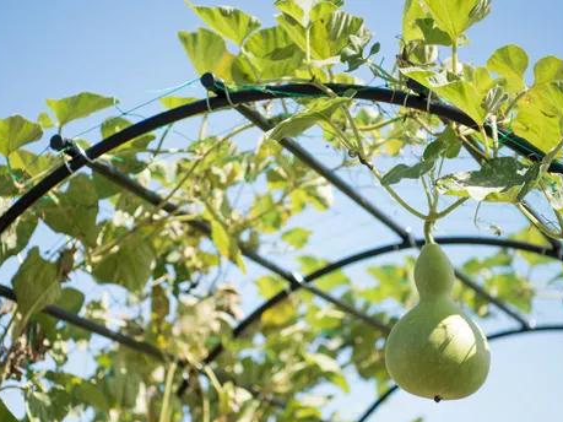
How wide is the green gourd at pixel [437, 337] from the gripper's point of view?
Roughly 15 centimeters.
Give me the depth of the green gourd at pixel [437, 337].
Roughly 212 centimeters.
